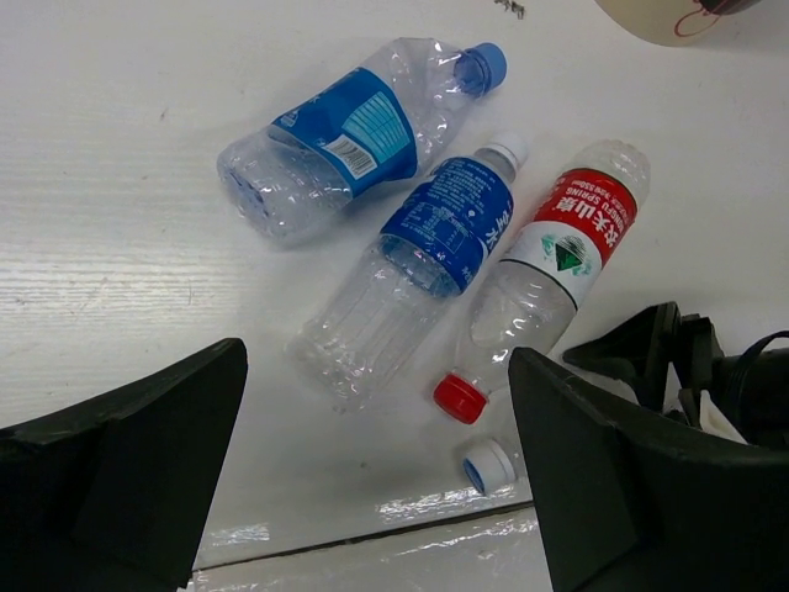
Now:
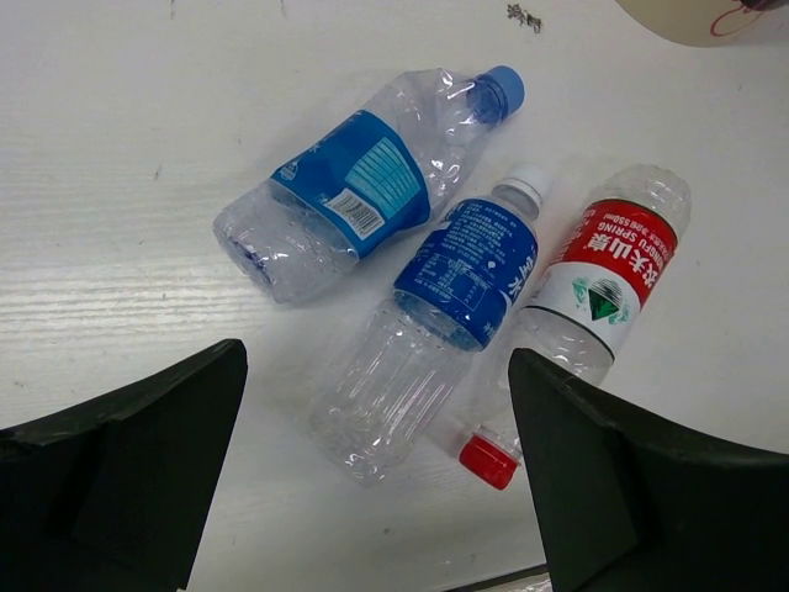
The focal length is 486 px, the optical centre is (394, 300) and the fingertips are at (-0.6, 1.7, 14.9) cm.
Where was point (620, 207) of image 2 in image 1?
[587, 175]
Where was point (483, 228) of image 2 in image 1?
[465, 181]
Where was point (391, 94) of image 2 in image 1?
[387, 55]
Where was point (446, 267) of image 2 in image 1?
[431, 213]
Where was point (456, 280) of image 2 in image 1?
[439, 225]
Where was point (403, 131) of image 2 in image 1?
[396, 89]
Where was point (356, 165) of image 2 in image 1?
[353, 114]
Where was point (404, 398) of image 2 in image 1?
[386, 334]
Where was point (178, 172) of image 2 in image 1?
[183, 115]
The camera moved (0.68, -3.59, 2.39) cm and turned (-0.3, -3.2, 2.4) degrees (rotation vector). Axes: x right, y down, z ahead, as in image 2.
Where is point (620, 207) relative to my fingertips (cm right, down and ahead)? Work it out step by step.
Match in image 1: (587, 175)
Lens distortion: small
Without the rotation = (587, 175) rotated by (0.3, 3.2, -2.4) degrees = (614, 160)
Disparity in y = 160 − 207 = -47 px
Pixels from centre = 160 − 300 = -140 px
Depth = (focal length × move down − pixels from centre × move ahead) / disparity = (486 × (-3.59) − (-140) × 2.39) / (-47) = (-1744.74 − (-334.6)) / (-47) = -1410.14 / (-47) = 30.0 cm
Right of the camera = (x − centre x) × depth / focal length = (620 − 394) × 30.0 / 486 = 14.0 cm
Down from the camera = (y − centre y) × depth / focal length = (207 − 300) × 30.0 / 486 = -5.7 cm
From the fingertips = (right, down, depth) − fingertips = (14.0, -5.7, 30.0) − (-0.6, 1.7, 14.9) = (14.6, -7.4, 15.1) cm
Between the fingers? no
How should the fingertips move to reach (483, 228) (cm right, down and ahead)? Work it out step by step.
Match in image 1: (465, 181)
Lens distortion: small
Without the rotation = (465, 181) rotated by (0.3, 3.2, -2.4) degrees = (488, 174)
Disparity in y = 174 − 228 = -54 px
Pixels from centre = 174 − 300 = -126 px
Depth = (focal length × move down − pixels from centre × move ahead) / disparity = (486 × (-3.59) − (-126) × 2.39) / (-54) = (-1744.74 − (-301.14)) / (-54) = -1443.6 / (-54) = 26.7 cm
Right of the camera = (x − centre x) × depth / focal length = (483 − 394) × 26.7 / 486 = 4.9 cm
Down from the camera = (y − centre y) × depth / focal length = (228 − 300) × 26.7 / 486 = -4.0 cm
From the fingertips = (right, down, depth) − fingertips = (4.9, -4.0, 26.7) − (-0.6, 1.7, 14.9) = (5.5, -5.7, 11.8) cm
Between the fingers? no
